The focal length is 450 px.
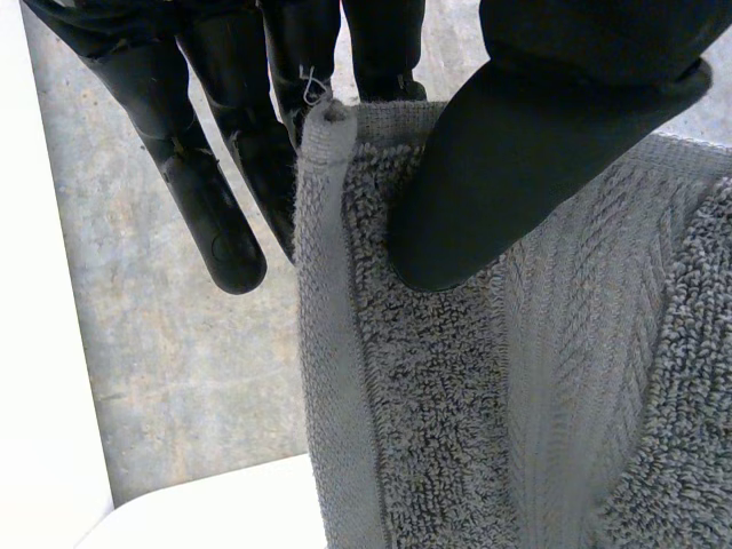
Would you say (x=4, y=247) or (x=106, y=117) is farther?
(x=106, y=117)

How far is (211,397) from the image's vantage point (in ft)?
2.027

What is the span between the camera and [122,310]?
61.1 cm

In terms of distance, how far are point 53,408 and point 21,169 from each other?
0.940 feet

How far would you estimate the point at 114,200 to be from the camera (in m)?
0.616

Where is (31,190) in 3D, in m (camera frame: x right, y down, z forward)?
(-0.413, -0.108, 0.547)

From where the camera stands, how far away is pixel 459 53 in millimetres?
682

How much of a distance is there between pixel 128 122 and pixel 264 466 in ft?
1.679

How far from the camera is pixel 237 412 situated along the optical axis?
62.0 centimetres

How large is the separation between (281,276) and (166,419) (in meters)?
0.250

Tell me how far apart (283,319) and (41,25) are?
521mm

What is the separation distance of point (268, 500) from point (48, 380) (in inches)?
11.20

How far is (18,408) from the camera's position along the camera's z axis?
450 mm

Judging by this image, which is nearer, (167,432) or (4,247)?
(4,247)

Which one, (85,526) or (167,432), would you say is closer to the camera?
(85,526)

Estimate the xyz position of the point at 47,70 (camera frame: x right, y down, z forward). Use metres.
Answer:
(-0.439, -0.286, 0.611)

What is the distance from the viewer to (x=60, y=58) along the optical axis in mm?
613

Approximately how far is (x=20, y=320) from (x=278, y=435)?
1.107ft

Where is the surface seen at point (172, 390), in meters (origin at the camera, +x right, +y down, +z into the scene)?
(-0.267, 0.154, 0.613)

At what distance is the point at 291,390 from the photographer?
63.0 centimetres

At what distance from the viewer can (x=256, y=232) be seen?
636mm
